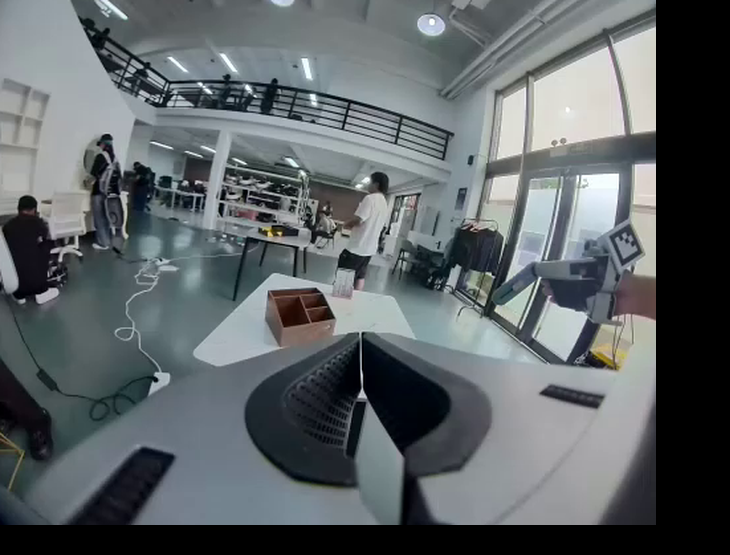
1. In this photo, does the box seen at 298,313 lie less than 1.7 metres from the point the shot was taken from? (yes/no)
Yes
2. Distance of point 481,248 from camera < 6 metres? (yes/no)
Yes
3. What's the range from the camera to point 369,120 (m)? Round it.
Approx. 3.8 metres
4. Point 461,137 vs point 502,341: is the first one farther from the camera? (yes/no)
Yes
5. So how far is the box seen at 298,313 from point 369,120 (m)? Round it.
Approx. 4.8 metres
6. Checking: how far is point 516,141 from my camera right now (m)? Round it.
Approx. 2.3 metres
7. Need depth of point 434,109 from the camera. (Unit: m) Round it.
Approx. 3.7 metres
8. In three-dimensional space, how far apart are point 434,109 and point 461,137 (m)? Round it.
Approx. 1.1 metres
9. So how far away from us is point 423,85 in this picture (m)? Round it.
Approx. 3.6 metres
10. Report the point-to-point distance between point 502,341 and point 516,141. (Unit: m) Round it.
Approx. 3.5 metres
